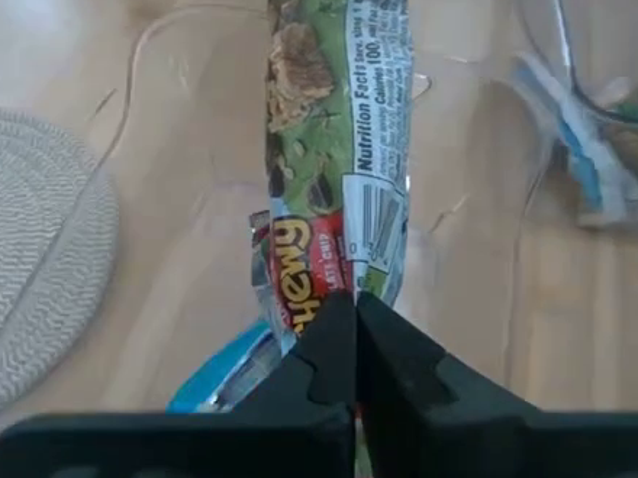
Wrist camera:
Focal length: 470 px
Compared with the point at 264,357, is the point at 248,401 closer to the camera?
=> yes
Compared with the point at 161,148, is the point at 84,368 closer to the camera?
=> yes
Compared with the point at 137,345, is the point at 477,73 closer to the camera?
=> no
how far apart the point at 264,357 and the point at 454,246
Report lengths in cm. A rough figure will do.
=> Roughly 13 centimetres in a straight line.
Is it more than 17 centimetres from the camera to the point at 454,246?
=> yes
